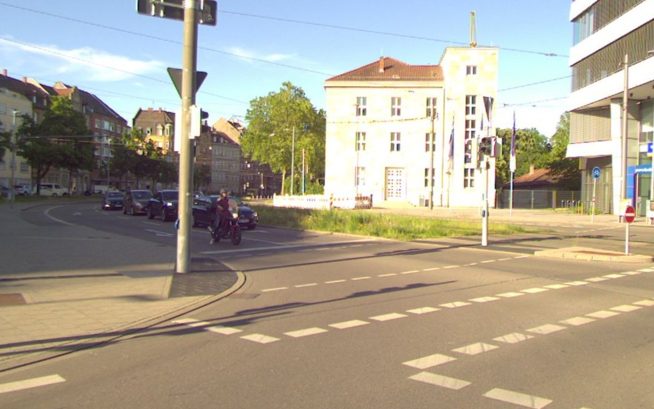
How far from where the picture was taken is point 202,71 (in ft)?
40.4

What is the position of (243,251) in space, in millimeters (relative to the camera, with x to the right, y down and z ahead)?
(-2336, 1278, 16911)

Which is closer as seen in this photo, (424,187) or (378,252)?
(378,252)

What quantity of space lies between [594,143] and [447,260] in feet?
129

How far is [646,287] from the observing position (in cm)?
1031

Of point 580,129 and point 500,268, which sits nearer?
point 500,268

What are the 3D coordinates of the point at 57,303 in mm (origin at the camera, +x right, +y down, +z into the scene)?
(-3782, 1333, 8414)

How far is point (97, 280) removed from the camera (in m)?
10.5

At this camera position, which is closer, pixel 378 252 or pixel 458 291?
pixel 458 291

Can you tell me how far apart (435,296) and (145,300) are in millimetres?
4389

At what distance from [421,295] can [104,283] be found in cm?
525

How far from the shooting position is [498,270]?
12446 millimetres

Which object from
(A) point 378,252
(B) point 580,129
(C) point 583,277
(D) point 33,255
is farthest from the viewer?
(B) point 580,129

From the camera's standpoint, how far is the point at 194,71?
478 inches

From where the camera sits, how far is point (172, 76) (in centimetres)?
1208

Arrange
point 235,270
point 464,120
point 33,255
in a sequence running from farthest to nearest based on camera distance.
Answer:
point 464,120 → point 33,255 → point 235,270

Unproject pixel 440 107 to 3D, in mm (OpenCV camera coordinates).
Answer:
(11539, -9515, 62212)

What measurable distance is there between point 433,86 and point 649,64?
2589 cm

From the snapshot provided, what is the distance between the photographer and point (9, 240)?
56.1 feet

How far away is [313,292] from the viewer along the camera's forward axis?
9992 mm

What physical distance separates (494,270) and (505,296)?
313cm

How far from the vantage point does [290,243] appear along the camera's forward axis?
758 inches

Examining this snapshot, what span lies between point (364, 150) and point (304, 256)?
4819 centimetres
